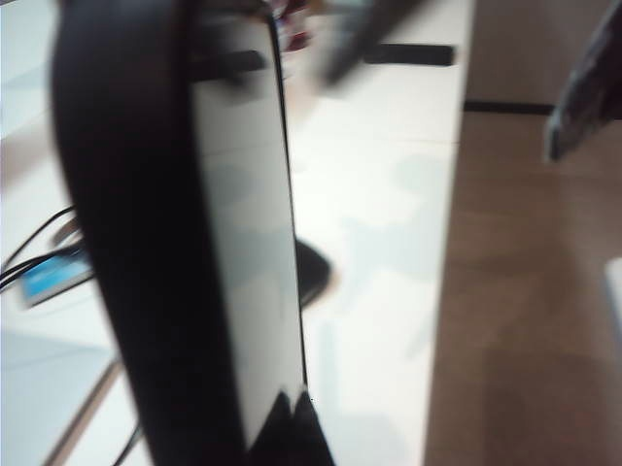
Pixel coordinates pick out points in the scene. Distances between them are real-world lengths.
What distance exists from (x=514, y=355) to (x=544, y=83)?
4.611 ft

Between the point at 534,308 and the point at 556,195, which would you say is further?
the point at 556,195

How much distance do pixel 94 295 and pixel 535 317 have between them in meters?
1.224

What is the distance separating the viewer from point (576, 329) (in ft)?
4.165

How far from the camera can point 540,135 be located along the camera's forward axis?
6.542ft

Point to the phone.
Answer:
(146, 243)

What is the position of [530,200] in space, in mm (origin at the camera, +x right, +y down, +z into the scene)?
(791, -126, 1665)

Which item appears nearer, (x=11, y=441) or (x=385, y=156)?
(x=11, y=441)

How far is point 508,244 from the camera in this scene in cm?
151.2

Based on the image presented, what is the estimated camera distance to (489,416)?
1.107 metres

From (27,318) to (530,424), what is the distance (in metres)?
1.107

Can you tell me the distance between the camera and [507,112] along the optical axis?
2.137 m

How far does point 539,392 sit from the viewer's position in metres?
1.144

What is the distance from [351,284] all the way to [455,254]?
1.129m

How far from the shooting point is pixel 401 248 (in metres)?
0.479

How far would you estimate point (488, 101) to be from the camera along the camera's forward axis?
2.148 meters

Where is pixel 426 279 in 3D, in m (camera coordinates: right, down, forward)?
(0.107, 0.045, 0.444)

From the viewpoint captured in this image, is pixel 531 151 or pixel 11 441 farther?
pixel 531 151
